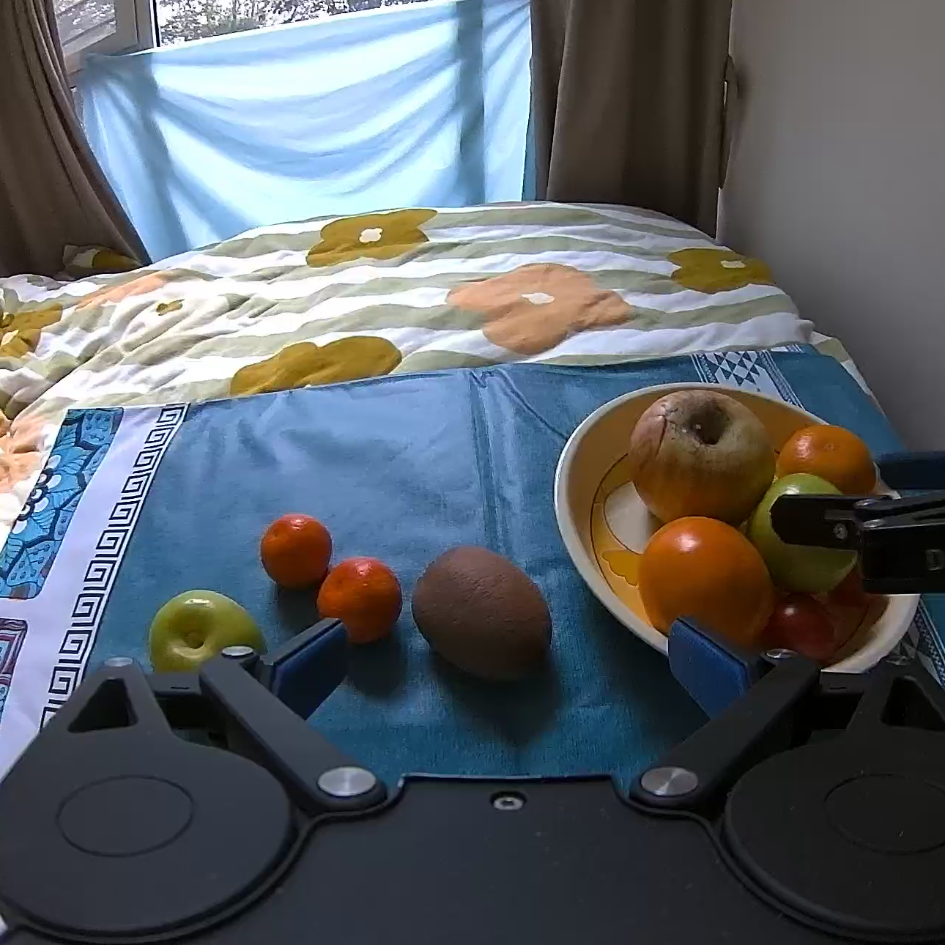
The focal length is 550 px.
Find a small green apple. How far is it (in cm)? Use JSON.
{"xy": [200, 631], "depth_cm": 19.3}
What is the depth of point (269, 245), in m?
1.069
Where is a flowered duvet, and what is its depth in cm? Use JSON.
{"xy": [445, 301], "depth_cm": 85.1}
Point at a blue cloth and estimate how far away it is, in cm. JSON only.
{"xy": [387, 469], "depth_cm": 32.1}
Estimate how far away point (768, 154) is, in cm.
100.6
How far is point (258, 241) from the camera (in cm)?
107.5
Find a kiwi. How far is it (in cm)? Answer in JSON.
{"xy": [482, 612], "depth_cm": 21.7}
